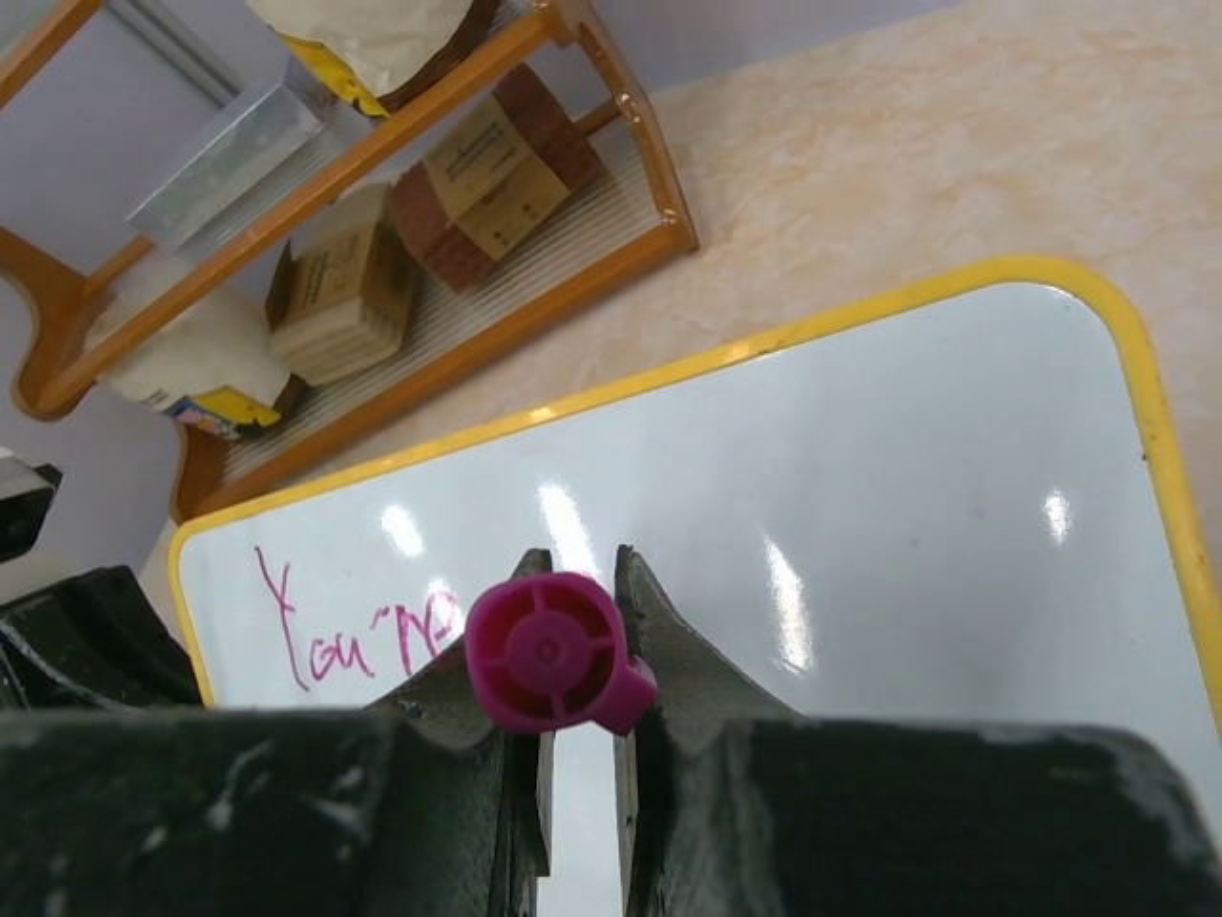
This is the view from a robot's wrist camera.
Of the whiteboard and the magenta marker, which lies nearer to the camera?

The magenta marker

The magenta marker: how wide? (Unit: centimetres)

1.6 cm

